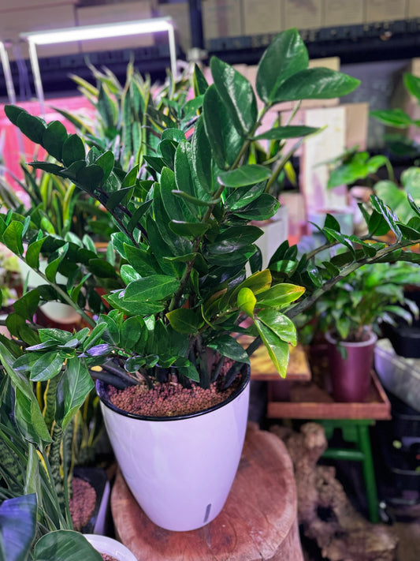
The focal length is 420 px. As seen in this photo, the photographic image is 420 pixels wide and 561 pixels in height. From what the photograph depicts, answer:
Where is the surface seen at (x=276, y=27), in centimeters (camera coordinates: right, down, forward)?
(33, -125, 208)

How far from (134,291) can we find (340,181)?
146 cm

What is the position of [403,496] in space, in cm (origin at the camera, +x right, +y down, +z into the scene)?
(56, 63, 123)

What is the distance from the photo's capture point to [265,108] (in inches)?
9.7

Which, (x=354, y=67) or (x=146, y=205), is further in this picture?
(x=354, y=67)

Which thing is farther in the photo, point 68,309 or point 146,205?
point 68,309

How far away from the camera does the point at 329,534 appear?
1.09 metres

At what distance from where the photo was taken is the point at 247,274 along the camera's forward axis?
668 mm

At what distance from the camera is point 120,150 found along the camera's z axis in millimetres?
669

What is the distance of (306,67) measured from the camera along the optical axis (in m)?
0.25

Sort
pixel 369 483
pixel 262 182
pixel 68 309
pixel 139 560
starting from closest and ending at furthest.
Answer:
pixel 262 182 < pixel 139 560 < pixel 68 309 < pixel 369 483

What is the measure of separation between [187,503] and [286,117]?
1.60 metres

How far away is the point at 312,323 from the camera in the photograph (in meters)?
1.16

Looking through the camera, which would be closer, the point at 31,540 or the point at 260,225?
the point at 31,540

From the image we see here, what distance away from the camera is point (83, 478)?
2.19ft

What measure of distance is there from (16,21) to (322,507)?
248 cm

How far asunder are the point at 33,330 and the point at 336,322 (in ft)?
2.22

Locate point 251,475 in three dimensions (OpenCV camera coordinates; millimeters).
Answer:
(66, 306, 663)

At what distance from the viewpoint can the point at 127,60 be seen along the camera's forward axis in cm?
208

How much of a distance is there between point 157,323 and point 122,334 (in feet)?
0.14

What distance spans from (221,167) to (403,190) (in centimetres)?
154

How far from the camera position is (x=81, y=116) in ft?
3.43

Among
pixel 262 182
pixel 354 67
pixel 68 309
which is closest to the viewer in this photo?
pixel 262 182
